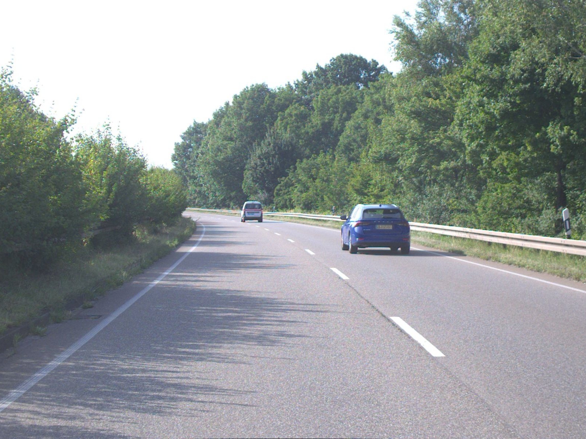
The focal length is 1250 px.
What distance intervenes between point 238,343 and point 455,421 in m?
4.89

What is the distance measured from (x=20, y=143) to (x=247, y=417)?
9959 mm

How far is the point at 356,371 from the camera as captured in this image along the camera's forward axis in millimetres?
11323

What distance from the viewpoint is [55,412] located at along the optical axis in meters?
9.07

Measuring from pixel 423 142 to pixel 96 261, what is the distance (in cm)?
3259

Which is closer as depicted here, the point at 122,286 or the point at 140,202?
the point at 122,286

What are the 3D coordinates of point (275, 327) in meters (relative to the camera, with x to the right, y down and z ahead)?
(-0.20, 1.29, 15.14)

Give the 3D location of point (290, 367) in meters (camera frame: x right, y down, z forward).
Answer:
(-0.02, 1.36, 11.59)

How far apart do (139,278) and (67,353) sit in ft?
37.5

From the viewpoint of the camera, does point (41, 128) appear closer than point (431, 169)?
Yes

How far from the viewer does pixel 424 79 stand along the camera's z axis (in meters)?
58.6

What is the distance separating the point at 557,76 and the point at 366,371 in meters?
27.6

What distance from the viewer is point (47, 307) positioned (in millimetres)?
15415

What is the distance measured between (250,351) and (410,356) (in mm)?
1620

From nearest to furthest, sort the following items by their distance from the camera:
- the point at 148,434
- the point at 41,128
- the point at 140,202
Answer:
the point at 148,434, the point at 41,128, the point at 140,202

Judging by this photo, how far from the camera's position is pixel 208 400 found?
962 cm

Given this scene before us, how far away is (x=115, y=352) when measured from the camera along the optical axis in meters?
12.5

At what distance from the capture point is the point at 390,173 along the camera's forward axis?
233ft

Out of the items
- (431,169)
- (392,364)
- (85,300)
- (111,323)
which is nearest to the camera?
(392,364)

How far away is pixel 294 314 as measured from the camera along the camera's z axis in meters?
16.8

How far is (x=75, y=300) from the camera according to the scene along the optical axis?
1694 centimetres

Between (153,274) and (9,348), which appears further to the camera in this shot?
(153,274)

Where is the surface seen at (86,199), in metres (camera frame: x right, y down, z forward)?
(-3.30, -0.32, 19.98)
